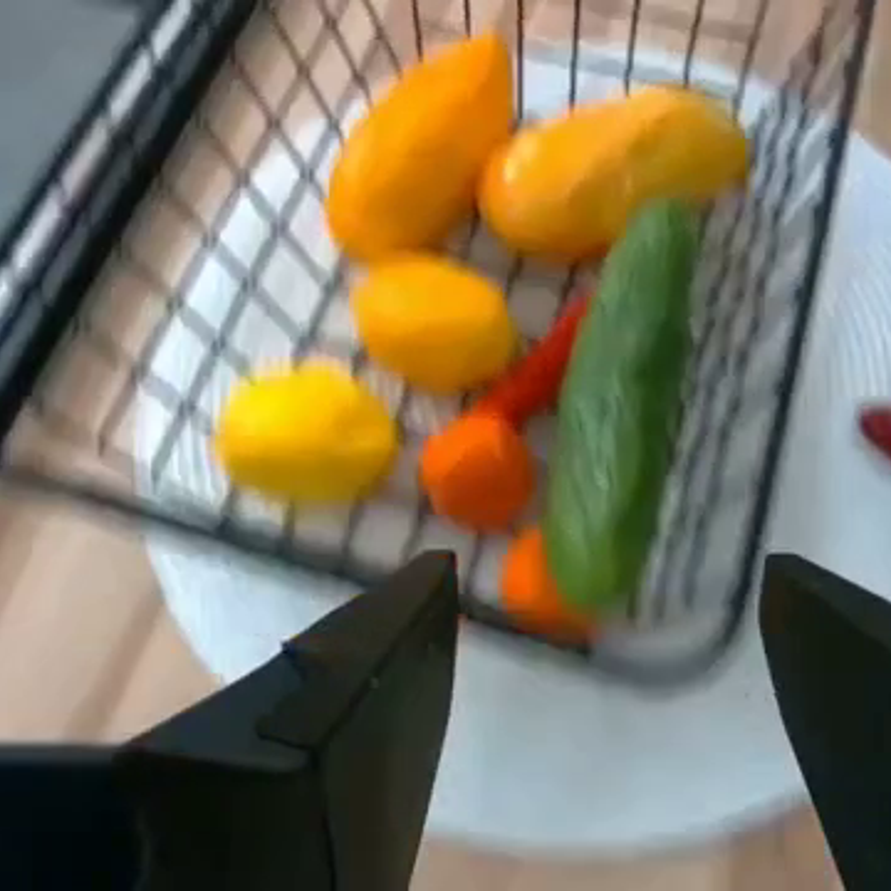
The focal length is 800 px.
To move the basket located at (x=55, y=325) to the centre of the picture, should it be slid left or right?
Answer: right
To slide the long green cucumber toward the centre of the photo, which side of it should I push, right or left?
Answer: right
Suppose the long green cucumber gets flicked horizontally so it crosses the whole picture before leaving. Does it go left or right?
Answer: left
